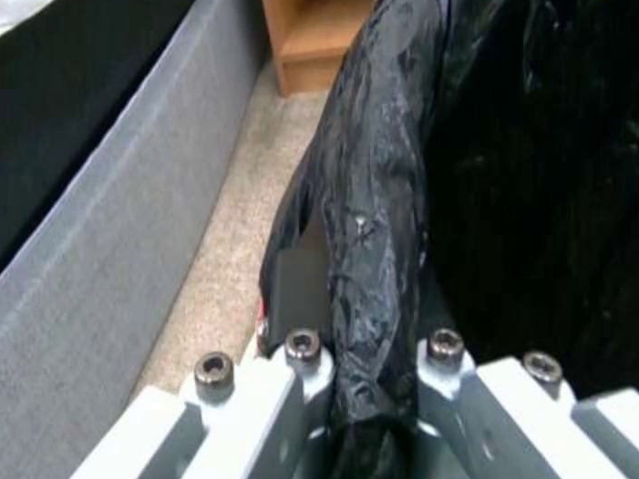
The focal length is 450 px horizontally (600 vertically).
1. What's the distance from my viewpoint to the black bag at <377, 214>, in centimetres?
10.0 centimetres
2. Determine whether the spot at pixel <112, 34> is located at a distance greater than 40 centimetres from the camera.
Yes
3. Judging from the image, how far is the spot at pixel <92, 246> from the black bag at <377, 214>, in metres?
0.444 metres
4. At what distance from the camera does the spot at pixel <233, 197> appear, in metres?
0.731 metres
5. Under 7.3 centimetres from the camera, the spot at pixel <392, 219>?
No
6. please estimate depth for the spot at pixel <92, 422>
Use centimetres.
46.3 centimetres
